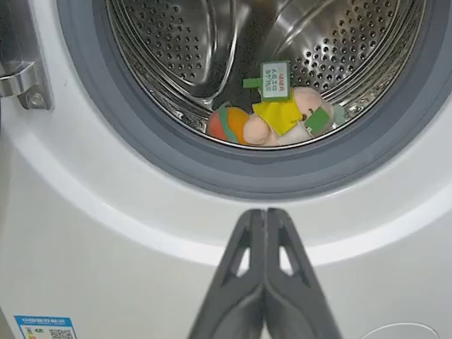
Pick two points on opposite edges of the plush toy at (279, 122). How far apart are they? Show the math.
Real size: about 12.2 cm
Edges: (243, 137), (329, 103)
Apparent size = sqrt((329 - 243)^2 + (137 - 103)^2) = 92 px
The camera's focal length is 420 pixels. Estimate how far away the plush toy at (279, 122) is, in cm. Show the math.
Depth = focal length * real size / apparent size = 420 * 12.2 / 92 = 55.7 cm
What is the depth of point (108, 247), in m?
0.44
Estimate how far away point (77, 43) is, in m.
0.34
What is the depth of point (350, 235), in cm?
46.4
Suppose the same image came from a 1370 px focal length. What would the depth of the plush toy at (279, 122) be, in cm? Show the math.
Depth = focal length * real size / apparent size = 1370 * 12.2 / 92 = 181.7 cm
